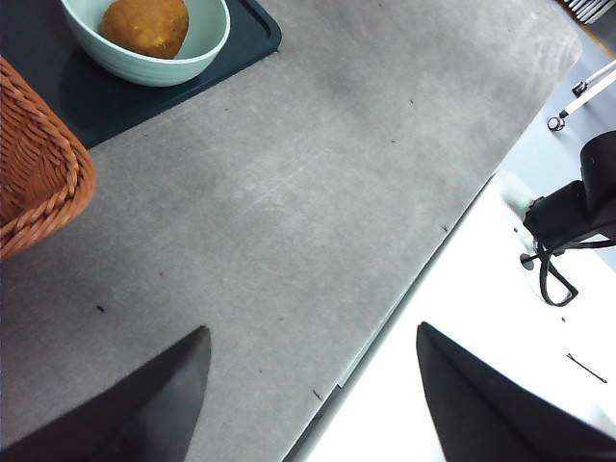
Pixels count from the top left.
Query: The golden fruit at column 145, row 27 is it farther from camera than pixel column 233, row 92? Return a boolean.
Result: False
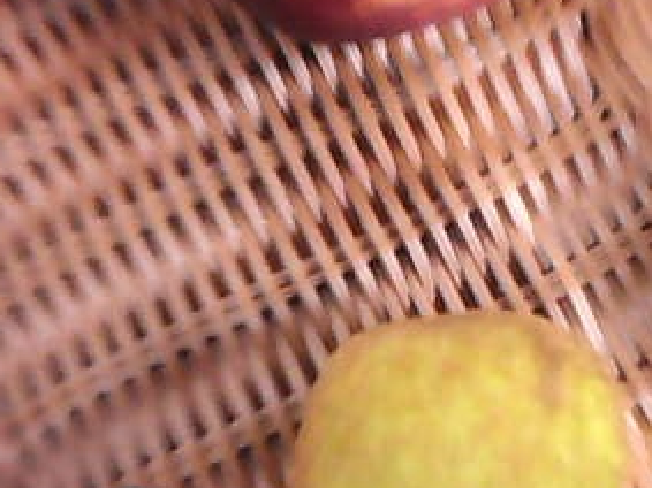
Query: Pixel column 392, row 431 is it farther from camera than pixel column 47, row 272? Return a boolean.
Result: False
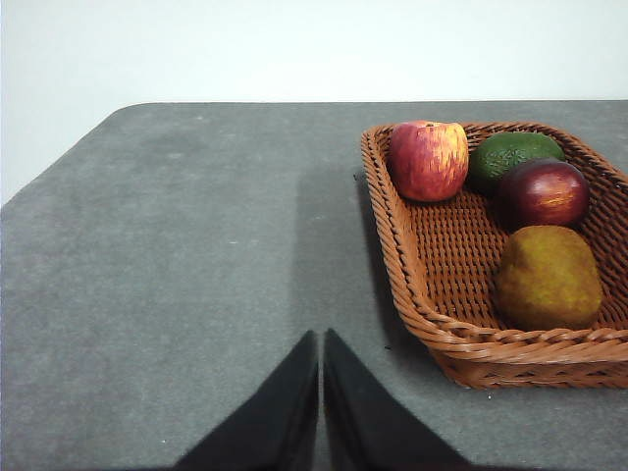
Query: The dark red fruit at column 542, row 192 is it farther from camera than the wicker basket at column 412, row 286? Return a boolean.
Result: True
